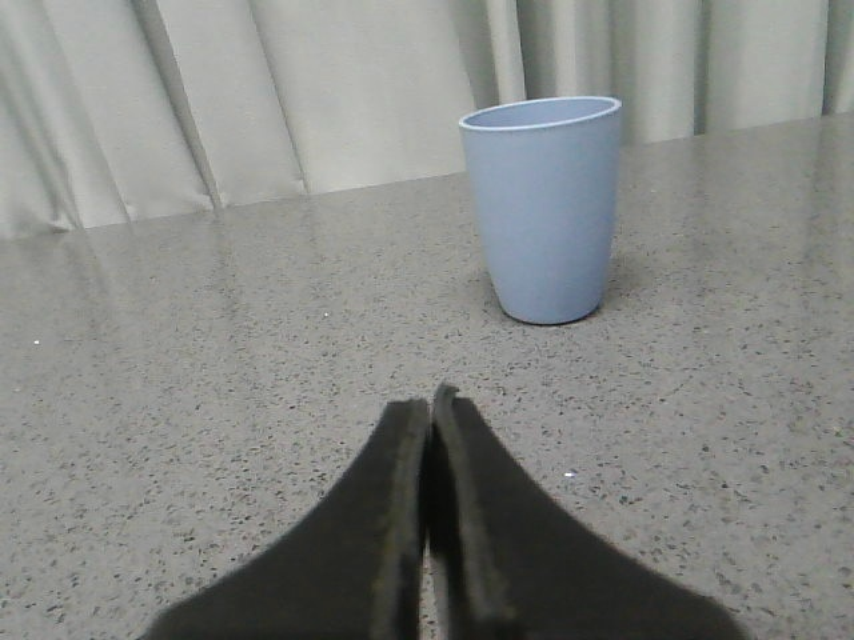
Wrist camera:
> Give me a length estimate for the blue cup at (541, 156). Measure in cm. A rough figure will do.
Best guess, 12 cm.
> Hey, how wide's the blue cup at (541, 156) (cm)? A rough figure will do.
Something like 7 cm.
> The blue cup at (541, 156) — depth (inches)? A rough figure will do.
The camera is 12 in from the blue cup at (541, 156).
